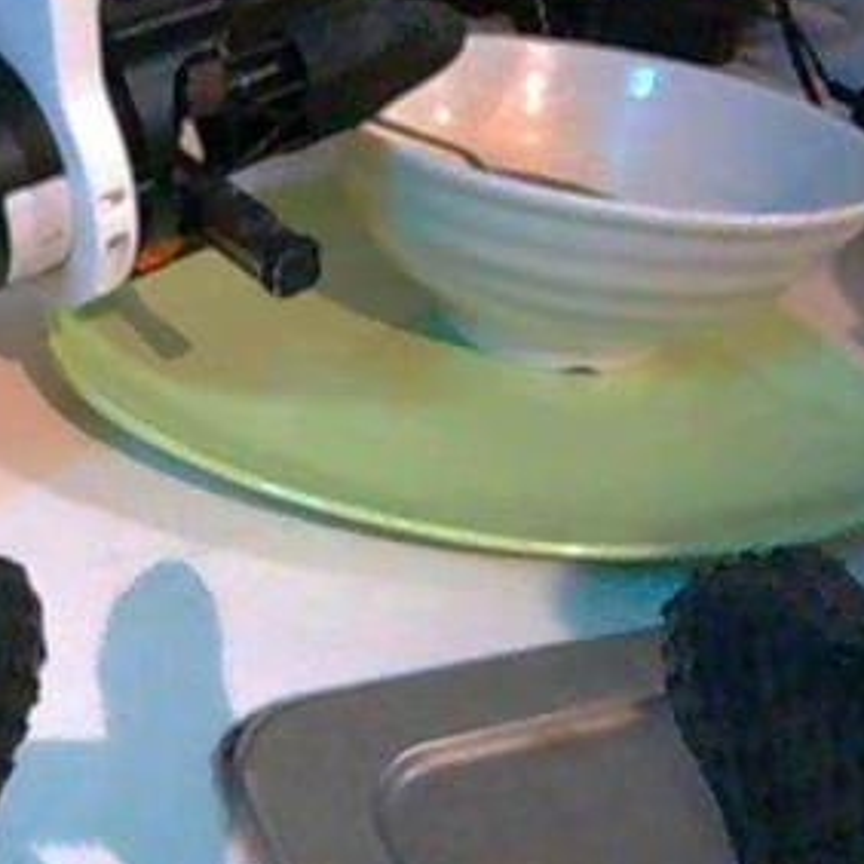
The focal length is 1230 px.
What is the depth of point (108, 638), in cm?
24.8
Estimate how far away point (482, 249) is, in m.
0.295
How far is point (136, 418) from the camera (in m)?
0.287
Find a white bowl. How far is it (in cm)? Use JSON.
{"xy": [733, 185], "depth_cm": 35.7}
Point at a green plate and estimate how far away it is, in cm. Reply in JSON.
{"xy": [332, 399], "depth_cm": 32.1}
